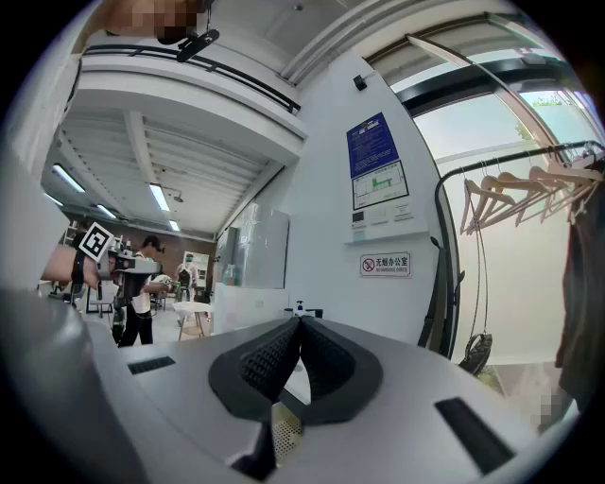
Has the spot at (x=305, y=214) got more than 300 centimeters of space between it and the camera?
No.
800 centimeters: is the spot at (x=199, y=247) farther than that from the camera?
No.
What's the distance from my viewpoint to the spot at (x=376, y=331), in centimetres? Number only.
57.3
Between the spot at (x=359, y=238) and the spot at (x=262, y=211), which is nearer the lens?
spot at (x=359, y=238)
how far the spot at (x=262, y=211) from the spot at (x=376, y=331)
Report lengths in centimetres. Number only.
114.1
